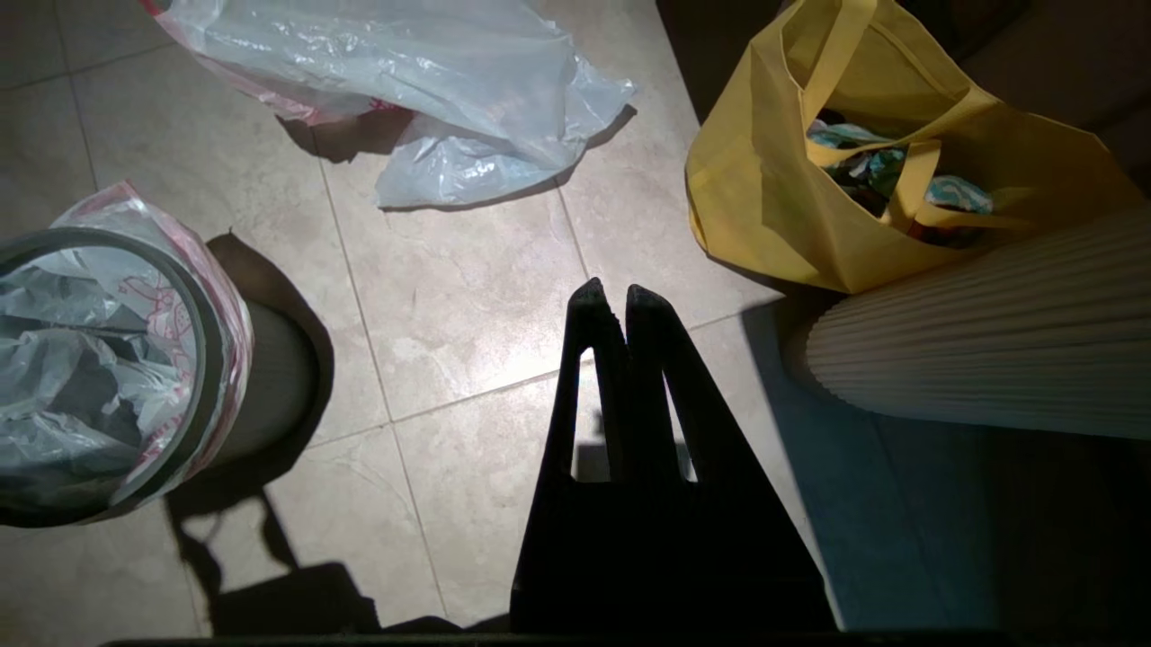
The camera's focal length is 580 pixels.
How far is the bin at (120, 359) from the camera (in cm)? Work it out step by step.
Actual size ≈ 24.9 cm
Edges: (57, 222), (178, 483)
Size in the image = sqrt((178 - 57)^2 + (483 - 222)^2) = 288 px
Depth = focal length * actual size / size in the image = 580 * 24.9 / 288 = 50.1 cm
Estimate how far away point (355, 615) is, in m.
0.731
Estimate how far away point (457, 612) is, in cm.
73.1
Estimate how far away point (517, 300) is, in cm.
77.4
